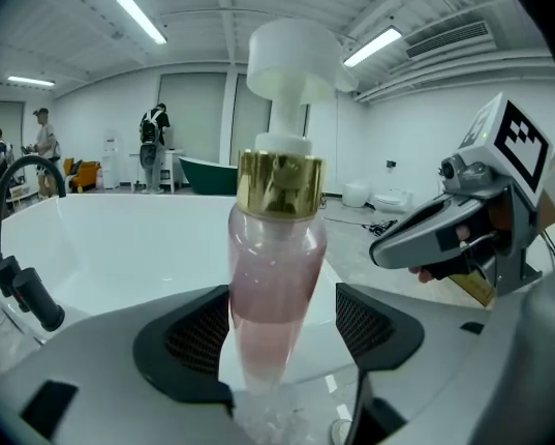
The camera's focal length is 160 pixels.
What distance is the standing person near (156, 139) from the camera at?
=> 2.054 meters
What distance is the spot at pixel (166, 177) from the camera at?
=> 2.588 meters
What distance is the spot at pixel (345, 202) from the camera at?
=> 3.178 meters
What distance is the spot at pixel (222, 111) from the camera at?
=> 2.669 meters
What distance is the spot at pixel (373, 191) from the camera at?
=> 3.146 meters
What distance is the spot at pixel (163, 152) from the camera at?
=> 2.361 meters
